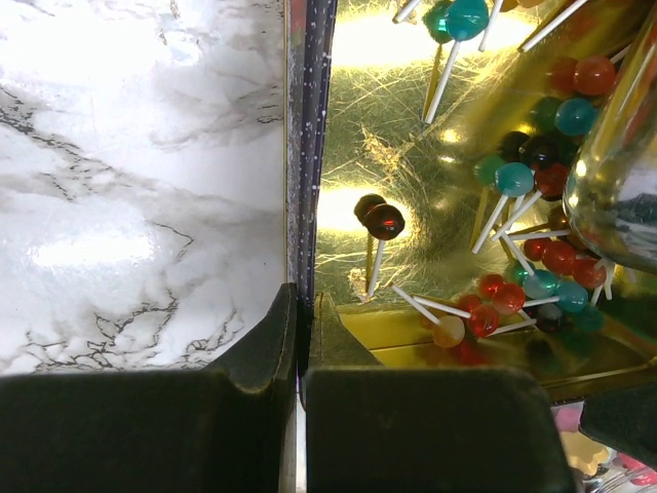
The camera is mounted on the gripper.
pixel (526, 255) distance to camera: 18.2 centimetres
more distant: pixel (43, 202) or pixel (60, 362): Pixel (60, 362)
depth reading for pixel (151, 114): 13.4 centimetres
